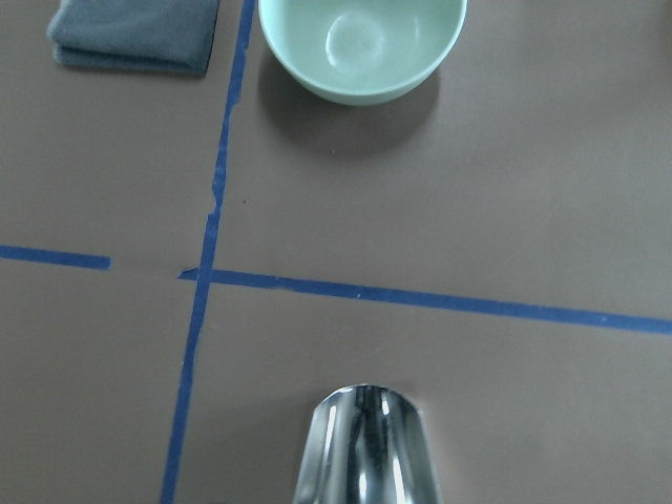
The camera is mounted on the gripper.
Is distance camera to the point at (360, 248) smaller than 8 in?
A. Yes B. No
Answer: B
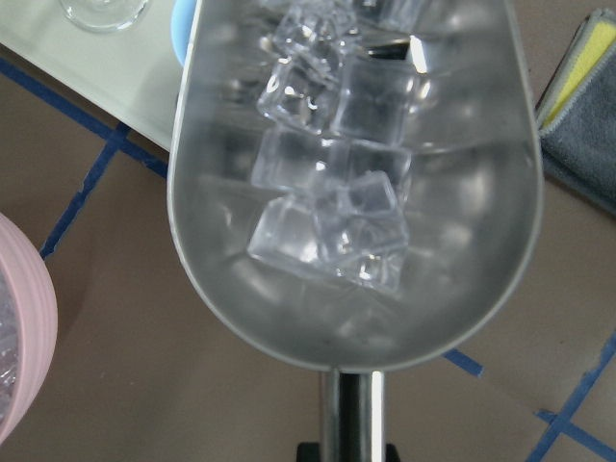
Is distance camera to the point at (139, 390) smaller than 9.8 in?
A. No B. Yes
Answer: A
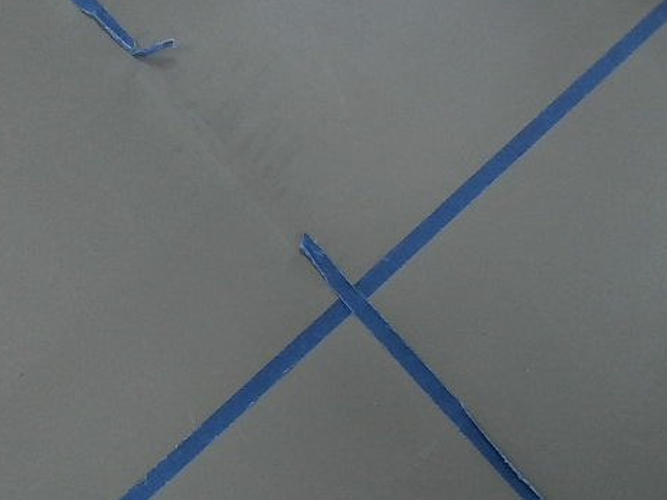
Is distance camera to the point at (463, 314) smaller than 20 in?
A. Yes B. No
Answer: A
